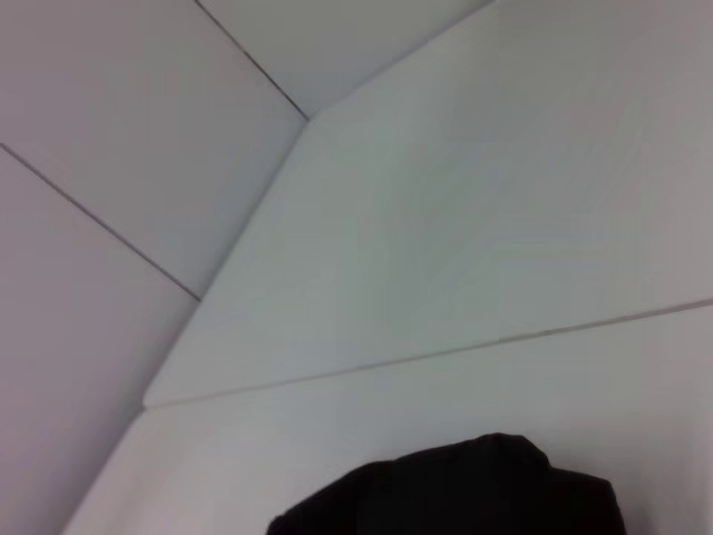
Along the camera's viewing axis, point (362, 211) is seventy-seven centimetres out.
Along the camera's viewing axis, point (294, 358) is sixty-five centimetres out.
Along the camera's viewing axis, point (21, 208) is eighty-three centimetres out.
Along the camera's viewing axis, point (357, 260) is seventy centimetres out.
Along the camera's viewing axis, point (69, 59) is eighty-nine centimetres out.
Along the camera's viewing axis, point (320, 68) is one hundred eight centimetres out.
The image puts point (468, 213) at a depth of sixty centimetres.
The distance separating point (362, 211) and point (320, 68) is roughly forty centimetres.
